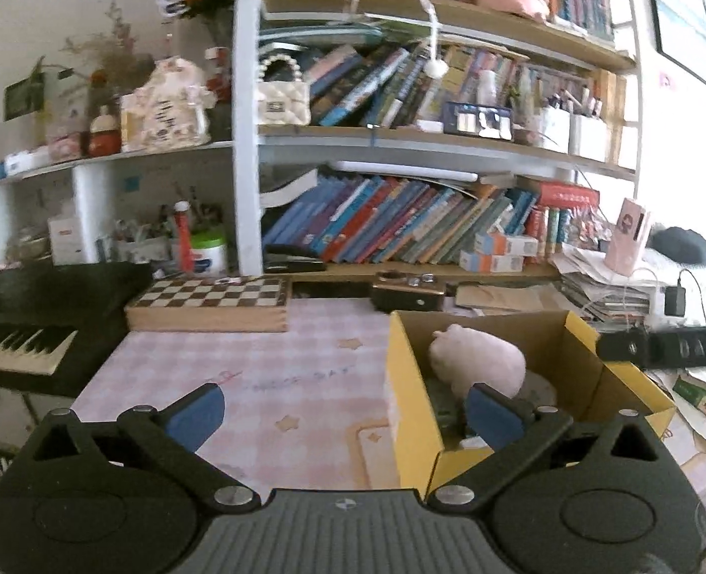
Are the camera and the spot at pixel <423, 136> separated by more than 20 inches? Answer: yes
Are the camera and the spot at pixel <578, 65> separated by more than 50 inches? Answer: no
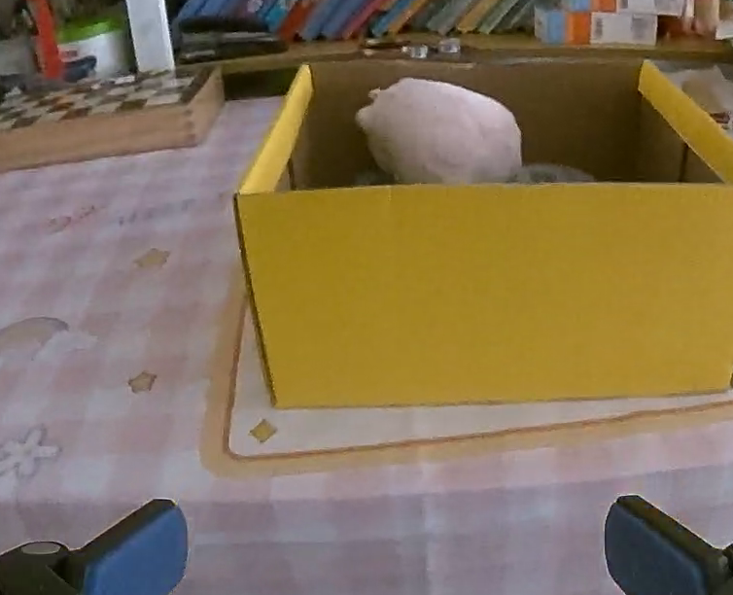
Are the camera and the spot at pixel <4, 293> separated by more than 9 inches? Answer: yes
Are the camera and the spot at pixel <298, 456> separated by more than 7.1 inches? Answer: yes
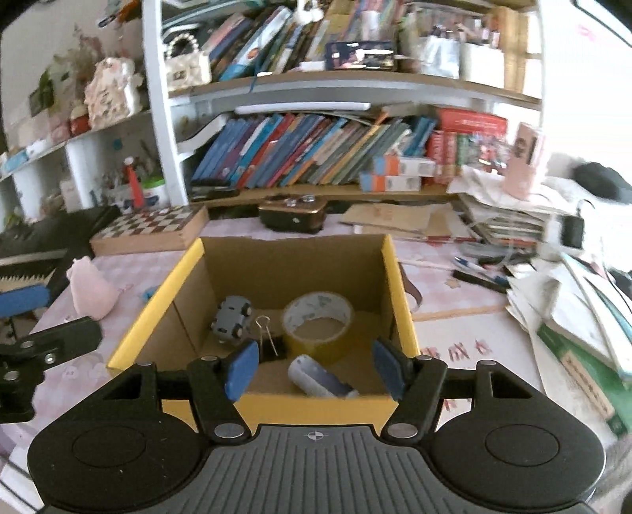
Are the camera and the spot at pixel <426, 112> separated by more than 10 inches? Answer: yes
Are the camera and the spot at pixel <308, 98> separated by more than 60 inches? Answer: no
